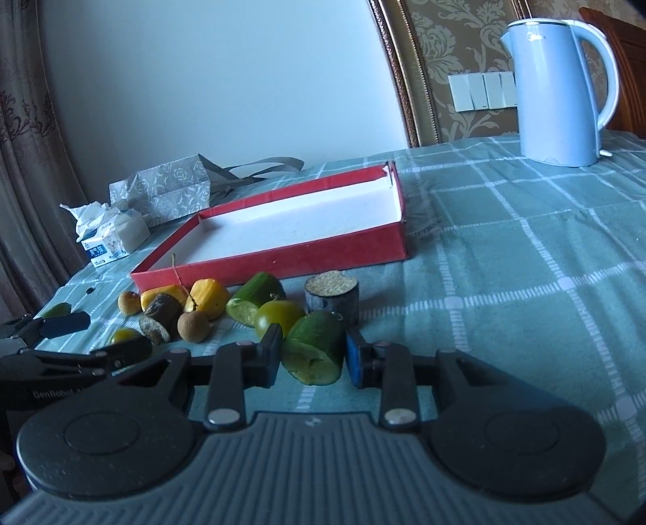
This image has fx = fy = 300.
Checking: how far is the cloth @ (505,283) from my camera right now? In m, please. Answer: 0.18 m
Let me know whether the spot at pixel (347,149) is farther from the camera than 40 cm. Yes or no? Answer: yes
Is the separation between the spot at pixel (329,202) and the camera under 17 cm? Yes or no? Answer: no
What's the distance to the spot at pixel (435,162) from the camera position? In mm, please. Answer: 451 mm
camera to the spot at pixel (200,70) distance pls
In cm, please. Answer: 72 cm
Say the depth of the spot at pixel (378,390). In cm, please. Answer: 15 cm
